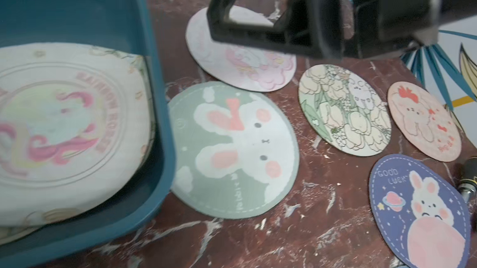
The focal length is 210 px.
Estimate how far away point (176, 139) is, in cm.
23.6
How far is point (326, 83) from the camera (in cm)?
36.5
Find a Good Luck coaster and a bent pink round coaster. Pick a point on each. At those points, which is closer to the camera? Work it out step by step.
Good Luck coaster: pixel (419, 209), depth ~ 31.5 cm
Bent pink round coaster: pixel (423, 120), depth ~ 41.4 cm
Depths: 31.5 < 41.4
Closer: Good Luck coaster
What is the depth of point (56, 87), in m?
0.201
